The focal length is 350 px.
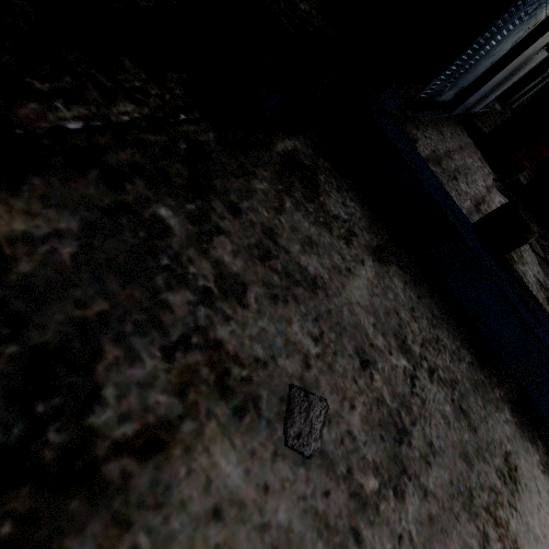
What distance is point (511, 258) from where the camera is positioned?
9.07ft

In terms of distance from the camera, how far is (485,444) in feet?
4.15

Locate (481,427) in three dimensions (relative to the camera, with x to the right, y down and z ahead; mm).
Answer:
(829, 612, 1311)

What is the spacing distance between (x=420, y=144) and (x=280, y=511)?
2622 millimetres

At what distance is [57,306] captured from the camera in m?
0.65

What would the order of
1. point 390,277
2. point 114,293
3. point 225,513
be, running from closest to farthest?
1. point 225,513
2. point 114,293
3. point 390,277

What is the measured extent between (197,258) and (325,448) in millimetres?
571

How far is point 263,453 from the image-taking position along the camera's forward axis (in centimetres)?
73

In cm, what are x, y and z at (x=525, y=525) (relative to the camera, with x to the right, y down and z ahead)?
(93, 93, 117)

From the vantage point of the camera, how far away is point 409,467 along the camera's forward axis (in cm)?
97

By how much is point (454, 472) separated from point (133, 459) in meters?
1.03

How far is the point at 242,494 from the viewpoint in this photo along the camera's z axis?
0.66 m

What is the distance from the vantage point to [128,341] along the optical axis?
69 cm

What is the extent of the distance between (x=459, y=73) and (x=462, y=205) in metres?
1.18

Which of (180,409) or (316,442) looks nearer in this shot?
(180,409)

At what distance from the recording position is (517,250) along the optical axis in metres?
3.02

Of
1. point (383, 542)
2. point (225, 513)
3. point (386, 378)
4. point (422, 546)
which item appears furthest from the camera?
point (386, 378)

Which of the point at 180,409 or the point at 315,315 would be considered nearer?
the point at 180,409

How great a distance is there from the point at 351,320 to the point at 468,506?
71 centimetres

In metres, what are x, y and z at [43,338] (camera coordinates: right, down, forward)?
(-0.39, 0.11, 0.61)

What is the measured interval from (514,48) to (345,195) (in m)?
3.22

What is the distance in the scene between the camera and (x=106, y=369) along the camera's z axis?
2.11ft

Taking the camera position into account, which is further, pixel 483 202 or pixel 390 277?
pixel 483 202
